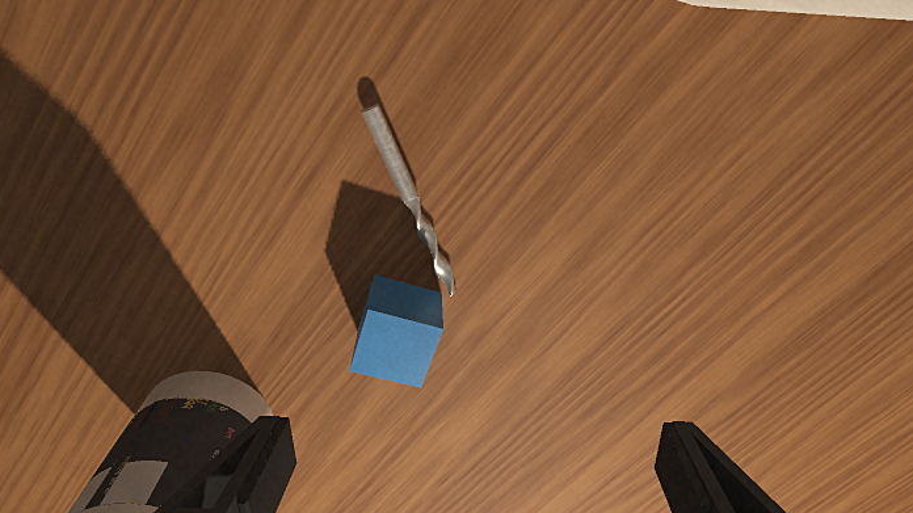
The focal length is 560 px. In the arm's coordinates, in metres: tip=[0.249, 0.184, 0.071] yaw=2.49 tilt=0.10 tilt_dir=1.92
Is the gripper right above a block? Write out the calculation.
Block: at (398, 332)
Spot straight below the gripper: (456, 268)
Error right in the picture ≈ -0.019 m
Error up in the picture ≈ -0.010 m
Picture right, in the arm's axes = (cos(yaw), sin(yaw)) = (cos(2.49), sin(2.49)) = (-0.795, 0.606)
Picture up, in the arm's axes = (-sin(yaw), cos(yaw)) = (-0.606, -0.795)
Move = error right × picture right + error up × picture up = -0.019 × (-0.795, 0.606) + (-0.010) × (-0.606, -0.795) = (0.021, -0.004) m
Target = tip + move = (0.249, 0.184) + (0.021, -0.004) = (0.270, 0.180) m
Length of the move = √(0.021² + (-0.004)²) = 0.021 m
Lined up (within 0.02 m)? 0.021 ≥ 0.02, so no
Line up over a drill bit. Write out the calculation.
Drill bit: at (407, 189)
Spot straight below the gripper: (456, 268)
Error right in the picture ≈ -0.015 m
Error up in the picture ≈ 0.030 m
Picture right, in the arm's axes = (cos(yaw), sin(yaw)) = (cos(2.49), sin(2.49)) = (-0.795, 0.606)
Picture up, in the arm's axes = (-sin(yaw), cos(yaw)) = (-0.606, -0.795)
Move = error right × picture right + error up × picture up = -0.015 × (-0.795, 0.606) + 0.030 × (-0.606, -0.795) = (-0.006, -0.033) m
Target = tip + move = (0.249, 0.184) + (-0.006, -0.033) = (0.243, 0.151) m
Length of the move = √((-0.006)² + (-0.033)²) = 0.034 m
Lined up to begin with (within 0.02 m)? 0.034 ≥ 0.02, so no
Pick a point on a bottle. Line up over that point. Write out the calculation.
Bottle: at (143, 472)
Spot straight below the gripper: (456, 268)
Error right in the picture ≈ -0.092 m
Error up in the picture ≈ -0.039 m
Picture right, in the arm's axes = (cos(yaw), sin(yaw)) = (cos(2.49), sin(2.49)) = (-0.795, 0.606)
Picture up, in the arm's axes = (-sin(yaw), cos(yaw)) = (-0.606, -0.795)
Move = error right × picture right + error up × picture up = -0.092 × (-0.795, 0.606) + (-0.039) × (-0.606, -0.795) = (0.097, -0.025) m
Target = tip + move = (0.249, 0.184) + (0.097, -0.025) = (0.346, 0.159) m
Length of the move = √(0.097² + (-0.025)²) = 0.100 m
Lined up to begin with (within 0.02 m)? 0.100 ≥ 0.02, so no
